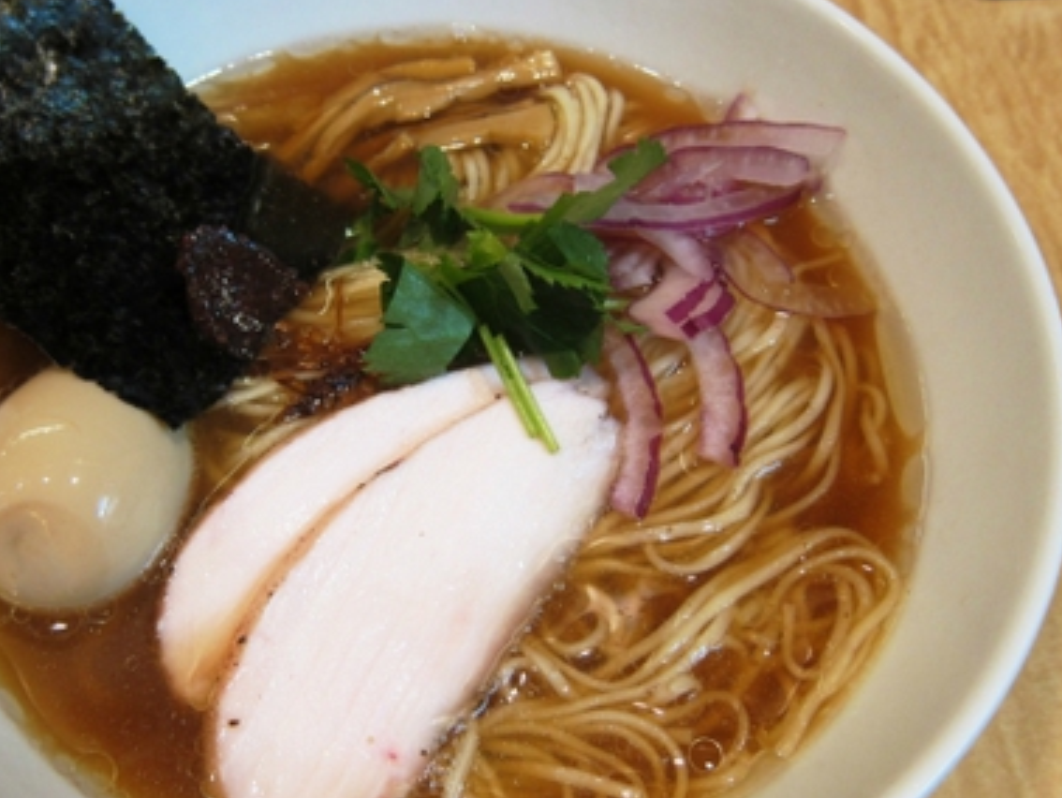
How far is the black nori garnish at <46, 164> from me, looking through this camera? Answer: The distance between the lens and the black nori garnish at <46, 164> is 11.1 inches.
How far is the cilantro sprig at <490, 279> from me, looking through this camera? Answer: The distance between the lens and the cilantro sprig at <490, 279> is 11.2 inches.
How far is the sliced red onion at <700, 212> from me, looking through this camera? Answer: The distance between the lens and the sliced red onion at <700, 212> is 11.9 inches.
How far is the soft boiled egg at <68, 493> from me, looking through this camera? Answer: The distance between the lens and the soft boiled egg at <68, 493> is 10.8 inches.
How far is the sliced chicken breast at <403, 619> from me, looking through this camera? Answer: The distance between the lens and the sliced chicken breast at <403, 619> is 10.9 inches.
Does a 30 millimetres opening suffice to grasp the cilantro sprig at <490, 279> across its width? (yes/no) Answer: no
